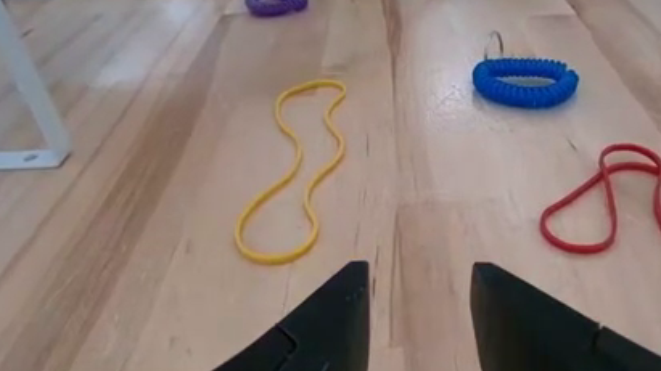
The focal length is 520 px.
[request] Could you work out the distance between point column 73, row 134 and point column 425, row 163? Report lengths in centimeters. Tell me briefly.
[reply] The estimated distance from point column 425, row 163 to point column 73, row 134 is 20.3 cm.
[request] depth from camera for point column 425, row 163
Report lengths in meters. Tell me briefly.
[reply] The camera sees point column 425, row 163 at a depth of 0.250 m.
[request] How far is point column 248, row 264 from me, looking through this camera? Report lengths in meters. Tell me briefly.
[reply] The camera is separated from point column 248, row 264 by 0.210 m.
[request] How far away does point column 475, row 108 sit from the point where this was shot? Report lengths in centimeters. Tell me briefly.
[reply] The z-distance from the camera to point column 475, row 108 is 28.4 cm.
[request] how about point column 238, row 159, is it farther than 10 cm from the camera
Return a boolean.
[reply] true
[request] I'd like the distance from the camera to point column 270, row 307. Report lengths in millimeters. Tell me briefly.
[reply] In this image, the depth of point column 270, row 307 is roughly 191 mm.
